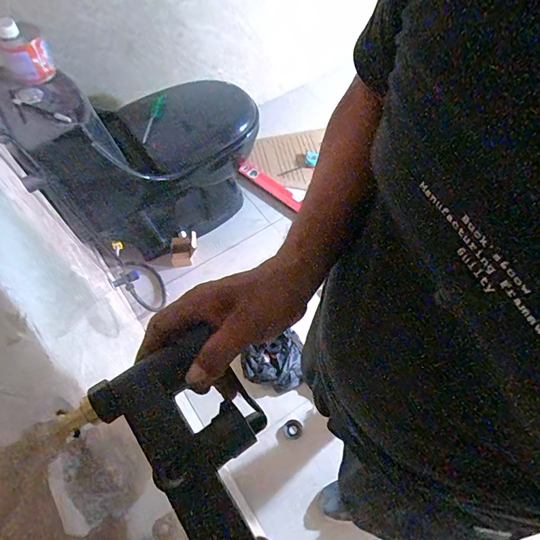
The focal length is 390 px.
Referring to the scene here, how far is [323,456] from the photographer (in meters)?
1.20

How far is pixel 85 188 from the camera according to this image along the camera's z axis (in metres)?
1.01

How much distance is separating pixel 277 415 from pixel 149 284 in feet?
1.96

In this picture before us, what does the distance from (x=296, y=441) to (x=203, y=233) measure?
0.82 meters

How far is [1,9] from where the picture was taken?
78.9 cm

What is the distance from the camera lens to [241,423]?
30.6 centimetres

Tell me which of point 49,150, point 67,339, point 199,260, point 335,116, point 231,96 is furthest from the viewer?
point 199,260

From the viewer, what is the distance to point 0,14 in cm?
80.2

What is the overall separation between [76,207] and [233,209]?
0.68 m

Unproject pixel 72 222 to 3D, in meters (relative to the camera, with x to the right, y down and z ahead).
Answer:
(-0.532, -0.127, 1.047)

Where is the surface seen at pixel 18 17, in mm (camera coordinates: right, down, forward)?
(-539, -541, 835)

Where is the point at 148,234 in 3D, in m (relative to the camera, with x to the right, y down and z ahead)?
(-0.407, -0.119, 1.302)

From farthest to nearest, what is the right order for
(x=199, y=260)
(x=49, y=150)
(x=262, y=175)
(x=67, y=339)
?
(x=262, y=175) → (x=199, y=260) → (x=67, y=339) → (x=49, y=150)

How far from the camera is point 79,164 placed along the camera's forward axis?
37.29 inches

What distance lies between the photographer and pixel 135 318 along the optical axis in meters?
1.25

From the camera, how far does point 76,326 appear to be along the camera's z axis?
1.09m

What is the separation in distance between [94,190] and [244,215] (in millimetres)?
581

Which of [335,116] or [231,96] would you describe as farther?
[231,96]

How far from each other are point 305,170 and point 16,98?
1041 mm

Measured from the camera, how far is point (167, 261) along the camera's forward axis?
1.43m

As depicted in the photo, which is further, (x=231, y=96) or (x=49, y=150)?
(x=231, y=96)

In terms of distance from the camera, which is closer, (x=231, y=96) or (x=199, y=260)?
(x=231, y=96)

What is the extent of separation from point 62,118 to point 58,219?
225mm
